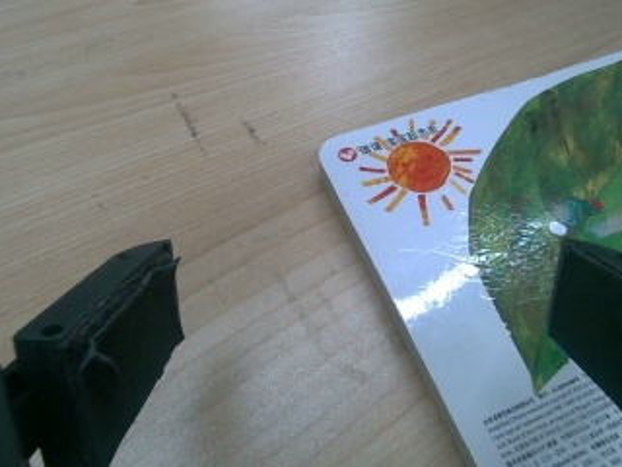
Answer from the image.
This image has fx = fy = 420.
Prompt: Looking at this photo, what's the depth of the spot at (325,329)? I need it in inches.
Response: Maybe 5.0 inches.

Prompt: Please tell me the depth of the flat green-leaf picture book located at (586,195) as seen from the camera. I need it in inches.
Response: Estimated at 5.5 inches.

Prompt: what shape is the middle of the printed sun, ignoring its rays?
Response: roughly round

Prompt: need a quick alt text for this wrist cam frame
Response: Black gripper fingers over a light wooden surface, with a glossy illustrated board book at the right.

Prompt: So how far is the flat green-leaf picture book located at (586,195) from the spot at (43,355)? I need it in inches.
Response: Roughly 6.1 inches.

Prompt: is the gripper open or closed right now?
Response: It's open, with a wide gap between the two black fingers.

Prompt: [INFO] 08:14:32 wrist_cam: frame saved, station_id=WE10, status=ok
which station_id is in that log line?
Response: WE10

